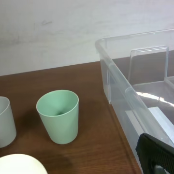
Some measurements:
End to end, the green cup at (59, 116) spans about 0.103 meters.
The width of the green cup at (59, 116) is 0.067 meters.
